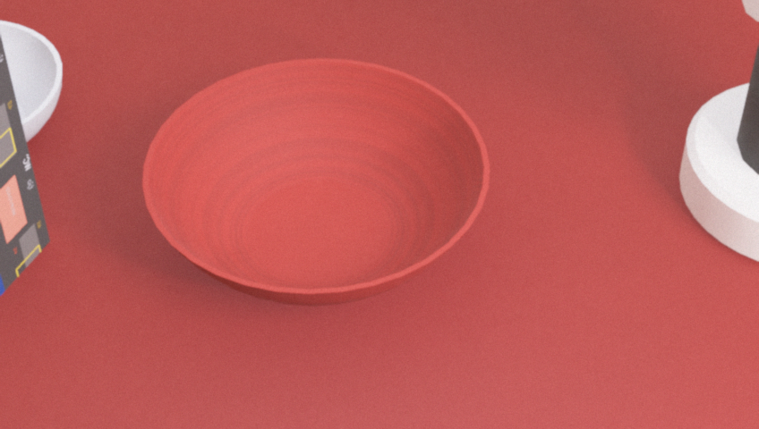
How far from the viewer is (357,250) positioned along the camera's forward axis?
771 millimetres

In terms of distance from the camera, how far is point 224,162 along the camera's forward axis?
80.0cm

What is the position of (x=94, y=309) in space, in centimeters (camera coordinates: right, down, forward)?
(-15.1, 5.1, 74.7)

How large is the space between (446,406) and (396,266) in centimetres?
9.1

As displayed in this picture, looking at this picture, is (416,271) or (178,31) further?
(178,31)

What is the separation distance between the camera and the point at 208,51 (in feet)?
2.968

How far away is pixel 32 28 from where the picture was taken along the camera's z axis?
92.3cm

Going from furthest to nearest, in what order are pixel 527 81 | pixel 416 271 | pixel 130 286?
pixel 527 81, pixel 130 286, pixel 416 271

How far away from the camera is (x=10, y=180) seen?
0.728 metres

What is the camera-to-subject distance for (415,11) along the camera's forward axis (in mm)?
935

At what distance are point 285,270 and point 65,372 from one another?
0.128m

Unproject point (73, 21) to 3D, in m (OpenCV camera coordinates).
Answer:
(-0.201, -0.128, 0.928)

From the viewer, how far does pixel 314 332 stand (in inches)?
28.92

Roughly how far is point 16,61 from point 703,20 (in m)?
0.442

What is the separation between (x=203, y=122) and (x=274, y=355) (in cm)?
15.0

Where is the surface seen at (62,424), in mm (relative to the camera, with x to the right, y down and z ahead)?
(-156, 103, 693)

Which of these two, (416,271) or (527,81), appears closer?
(416,271)

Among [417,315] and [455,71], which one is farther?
[455,71]

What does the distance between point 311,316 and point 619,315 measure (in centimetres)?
16.2

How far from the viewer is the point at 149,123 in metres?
0.854

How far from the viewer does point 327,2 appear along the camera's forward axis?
94.2cm

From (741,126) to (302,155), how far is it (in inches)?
9.77

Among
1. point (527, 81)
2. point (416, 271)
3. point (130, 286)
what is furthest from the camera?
point (527, 81)
